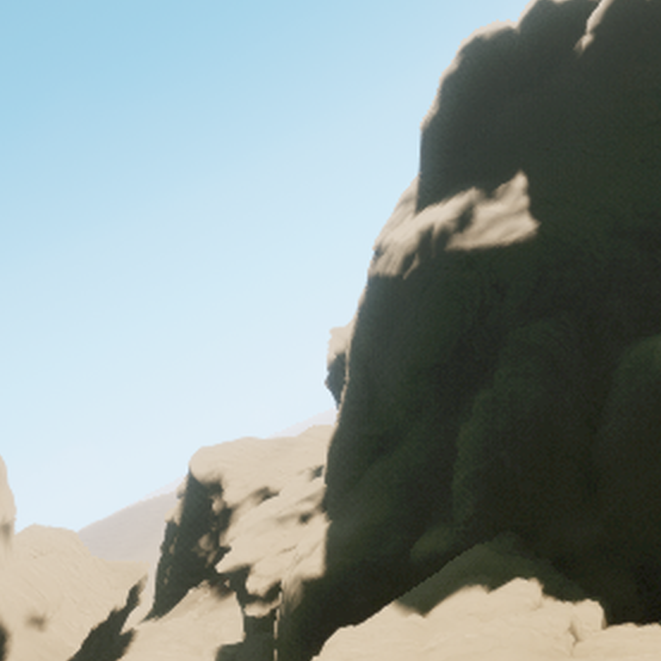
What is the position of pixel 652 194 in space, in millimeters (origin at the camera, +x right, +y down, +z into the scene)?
(18949, -8028, 45123)

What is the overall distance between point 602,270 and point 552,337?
4916mm

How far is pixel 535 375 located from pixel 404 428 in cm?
1317

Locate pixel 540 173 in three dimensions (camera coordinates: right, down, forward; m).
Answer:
(13.25, -9.96, 48.25)

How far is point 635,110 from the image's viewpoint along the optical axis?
4829 centimetres

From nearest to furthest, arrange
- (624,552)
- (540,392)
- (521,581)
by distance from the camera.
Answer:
(521,581)
(624,552)
(540,392)

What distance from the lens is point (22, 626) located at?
7905cm

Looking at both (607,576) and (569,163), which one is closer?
(607,576)

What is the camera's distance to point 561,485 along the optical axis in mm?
39989

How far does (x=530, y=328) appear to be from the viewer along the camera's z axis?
146 ft

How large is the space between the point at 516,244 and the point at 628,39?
1627 centimetres

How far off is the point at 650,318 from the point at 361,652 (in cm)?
2459

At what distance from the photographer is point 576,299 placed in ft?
147

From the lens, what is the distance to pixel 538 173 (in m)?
48.3

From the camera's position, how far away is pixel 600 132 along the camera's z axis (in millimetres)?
48682

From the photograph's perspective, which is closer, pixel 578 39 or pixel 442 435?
pixel 442 435

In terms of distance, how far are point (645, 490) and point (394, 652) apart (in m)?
14.0

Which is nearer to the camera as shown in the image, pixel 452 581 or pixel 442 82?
pixel 452 581

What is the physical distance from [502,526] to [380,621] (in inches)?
355

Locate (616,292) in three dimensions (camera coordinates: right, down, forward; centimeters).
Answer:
(1663, -225, 4461)

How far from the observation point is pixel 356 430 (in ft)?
187

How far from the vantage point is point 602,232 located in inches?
1765

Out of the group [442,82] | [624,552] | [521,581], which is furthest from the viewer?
[442,82]
